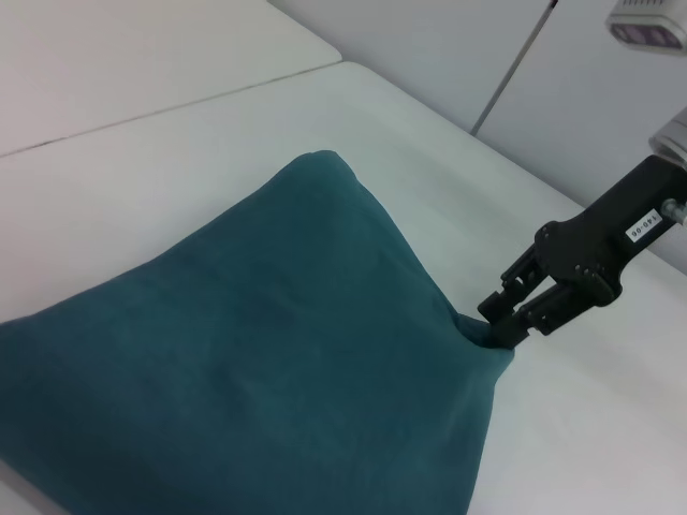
Estimate the distance between the camera and the spot at pixel (121, 16).
a: 1194mm
b: 634mm
b
Depth check: which is nearer the camera, the spot at pixel (438, 314) or the spot at pixel (614, 90)?
a: the spot at pixel (438, 314)
b: the spot at pixel (614, 90)
a
Give me the direct distance from the spot at pixel (405, 288) to the spot at pixel (614, 90).
a: 207mm
b: 105mm
c: 54mm
d: 405mm
d
Does the gap between the lens and the spot at pixel (382, 158) exceed 1500mm?
a: Yes
b: No
b
